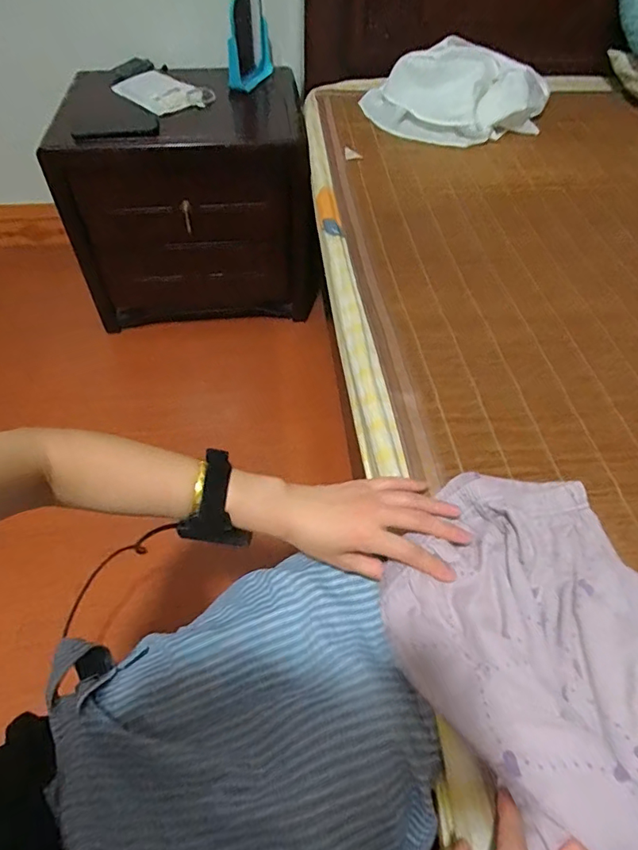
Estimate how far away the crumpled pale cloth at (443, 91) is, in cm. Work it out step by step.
Edge pixels: (380, 81), (538, 132)
Real size ≈ 33.5 cm
Size in pixels = √((538 − 380)² + (132 − 81)²) = 166 px
Focal length ≈ 500 px
Depth = focal length × real size / size in pixels = 500 × 33.5 / 166 = 100.9 cm
